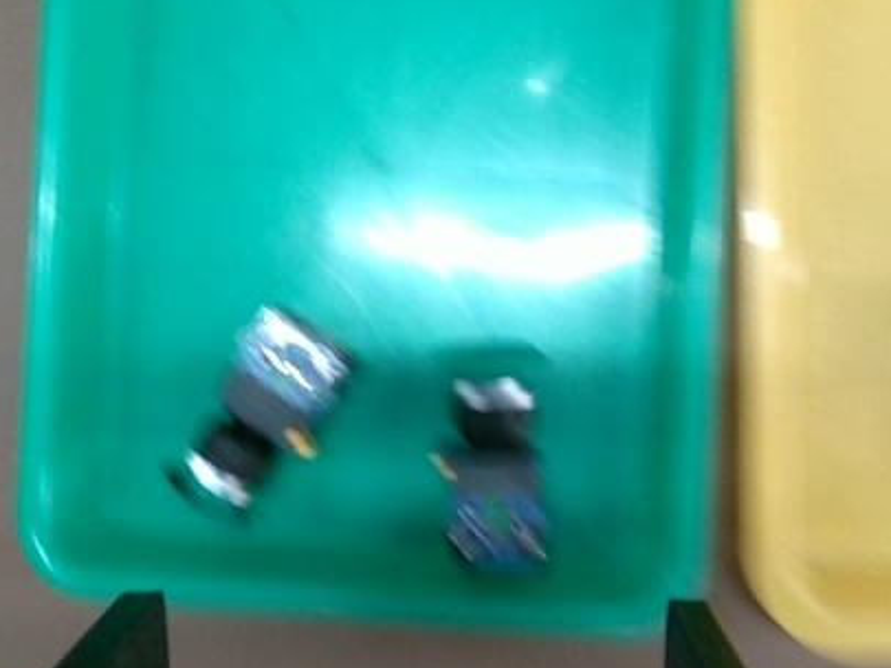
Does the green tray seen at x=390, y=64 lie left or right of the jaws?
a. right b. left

b.

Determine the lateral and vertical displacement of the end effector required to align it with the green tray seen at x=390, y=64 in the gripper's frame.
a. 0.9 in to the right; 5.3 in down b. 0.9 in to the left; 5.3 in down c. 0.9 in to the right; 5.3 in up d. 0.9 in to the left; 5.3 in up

d.

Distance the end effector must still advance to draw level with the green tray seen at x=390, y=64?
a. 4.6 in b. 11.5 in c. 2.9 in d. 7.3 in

d.

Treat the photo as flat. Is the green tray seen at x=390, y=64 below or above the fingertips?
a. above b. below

a.

